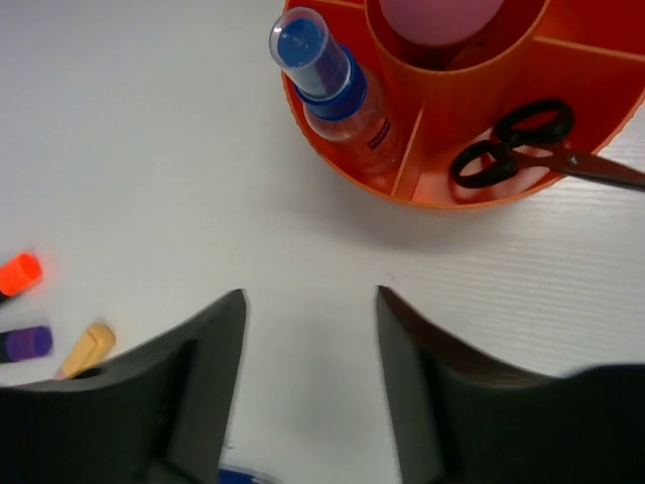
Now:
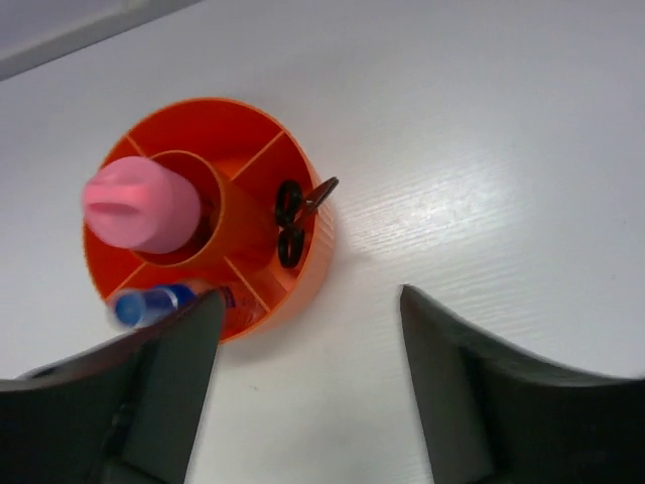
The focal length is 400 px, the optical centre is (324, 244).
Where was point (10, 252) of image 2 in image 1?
[148, 36]
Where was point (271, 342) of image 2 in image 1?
[429, 233]
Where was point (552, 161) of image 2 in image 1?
out of view
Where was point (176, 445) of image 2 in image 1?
on the gripper
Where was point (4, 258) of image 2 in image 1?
[140, 41]
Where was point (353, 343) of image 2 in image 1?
[532, 268]
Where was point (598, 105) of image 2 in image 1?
out of view
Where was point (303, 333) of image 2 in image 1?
[473, 236]
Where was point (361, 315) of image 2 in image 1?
[556, 238]
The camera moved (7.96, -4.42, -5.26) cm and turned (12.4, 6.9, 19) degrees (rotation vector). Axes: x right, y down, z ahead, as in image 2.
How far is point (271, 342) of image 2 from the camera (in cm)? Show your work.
In image 1: (429, 233)
Lens distortion: small
With the camera's turn undone = (429, 233) rotated by (-12.4, -6.9, -19) degrees = (385, 293)
Shift in x = 385 - 271 = 114 px
Pixels from centre = 385 - 324 = 61 px
Depth = (focal length * move right - pixels from centre * move ahead) / shift = (400 * 7.96 - 61 * (-5.26)) / 114 = (3184 - (-320.86)) / 114 = 3504.86 / 114 = 30.7 cm
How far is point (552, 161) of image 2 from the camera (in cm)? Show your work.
In image 1: out of view, so can't triangulate
Estimated depth ~ 28.7 cm
